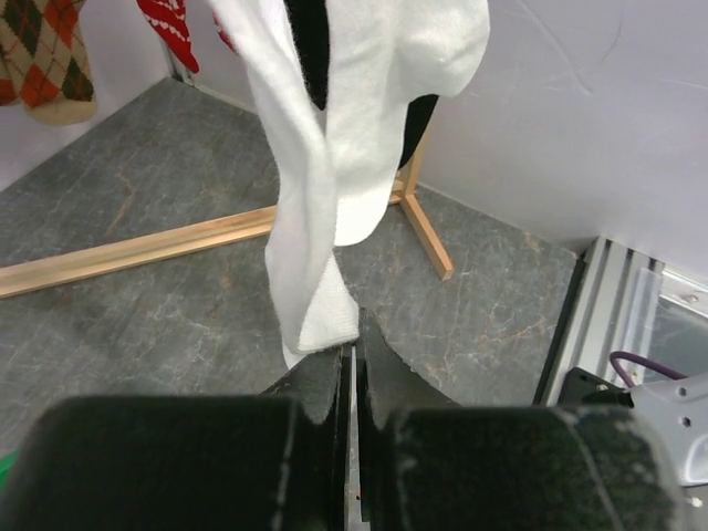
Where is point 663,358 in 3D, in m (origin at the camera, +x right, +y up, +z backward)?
(0.354, -0.107, -0.500)

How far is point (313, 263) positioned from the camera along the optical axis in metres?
0.123

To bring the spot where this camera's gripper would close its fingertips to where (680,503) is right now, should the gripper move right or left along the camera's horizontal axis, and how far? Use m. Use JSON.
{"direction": "right", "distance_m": 0.023}

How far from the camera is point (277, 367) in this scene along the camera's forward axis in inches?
18.19

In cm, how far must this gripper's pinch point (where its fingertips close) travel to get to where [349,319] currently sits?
2.8

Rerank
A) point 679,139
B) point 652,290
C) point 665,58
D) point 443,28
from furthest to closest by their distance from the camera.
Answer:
point 652,290 > point 679,139 > point 665,58 > point 443,28

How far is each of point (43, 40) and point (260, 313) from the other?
33.2 cm

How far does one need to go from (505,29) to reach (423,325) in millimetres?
335

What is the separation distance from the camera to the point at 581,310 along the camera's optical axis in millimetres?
528

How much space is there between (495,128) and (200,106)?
1.489ft

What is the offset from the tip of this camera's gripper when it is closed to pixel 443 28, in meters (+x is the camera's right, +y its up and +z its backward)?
(0.043, 0.138, -0.065)

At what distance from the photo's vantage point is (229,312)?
49.4cm

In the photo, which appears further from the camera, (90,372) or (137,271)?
(137,271)

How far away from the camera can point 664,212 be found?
52.2 centimetres

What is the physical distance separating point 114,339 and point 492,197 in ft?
1.700

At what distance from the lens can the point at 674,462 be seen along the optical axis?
27.0 centimetres

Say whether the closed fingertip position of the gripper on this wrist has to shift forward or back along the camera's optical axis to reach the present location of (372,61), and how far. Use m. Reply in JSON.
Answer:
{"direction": "forward", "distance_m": 0.079}

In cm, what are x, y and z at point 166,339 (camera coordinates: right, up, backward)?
(-21.1, -7.8, -47.1)

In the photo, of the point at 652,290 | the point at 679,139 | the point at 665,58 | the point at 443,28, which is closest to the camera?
the point at 443,28

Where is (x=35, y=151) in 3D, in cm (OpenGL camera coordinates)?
(-44.6, 16.0, -58.9)

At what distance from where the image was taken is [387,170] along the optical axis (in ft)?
0.965

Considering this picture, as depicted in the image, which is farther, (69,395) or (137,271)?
(137,271)

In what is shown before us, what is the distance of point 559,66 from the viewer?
18.14 inches

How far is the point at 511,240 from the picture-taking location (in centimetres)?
58.0

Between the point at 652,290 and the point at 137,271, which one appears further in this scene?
the point at 652,290

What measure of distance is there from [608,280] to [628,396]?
289 millimetres

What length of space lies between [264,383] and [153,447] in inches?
17.43
